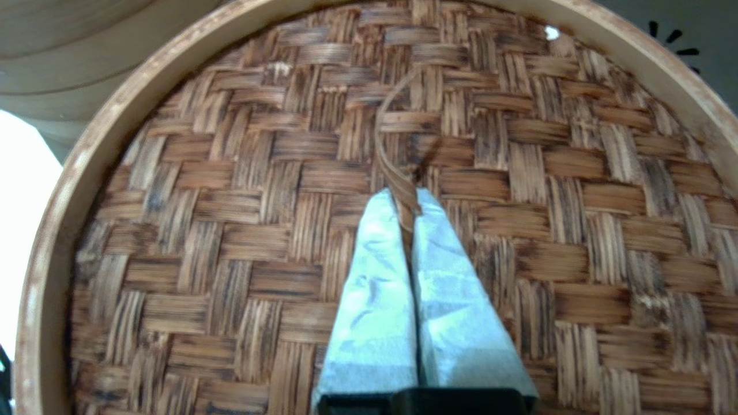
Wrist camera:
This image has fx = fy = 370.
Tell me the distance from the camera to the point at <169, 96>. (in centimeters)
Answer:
16.6 centimetres.
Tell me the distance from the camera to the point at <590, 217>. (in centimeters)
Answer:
13.2 centimetres.
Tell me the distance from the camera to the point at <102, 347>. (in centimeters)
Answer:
13.4 centimetres.
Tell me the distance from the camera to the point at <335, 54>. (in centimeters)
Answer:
16.4 centimetres.
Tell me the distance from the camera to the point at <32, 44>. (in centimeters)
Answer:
20.2 centimetres.
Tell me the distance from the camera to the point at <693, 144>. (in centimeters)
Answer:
13.9 centimetres.
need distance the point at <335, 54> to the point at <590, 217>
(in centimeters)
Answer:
12.3 centimetres.
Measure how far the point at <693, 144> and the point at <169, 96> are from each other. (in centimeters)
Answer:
21.6 centimetres.
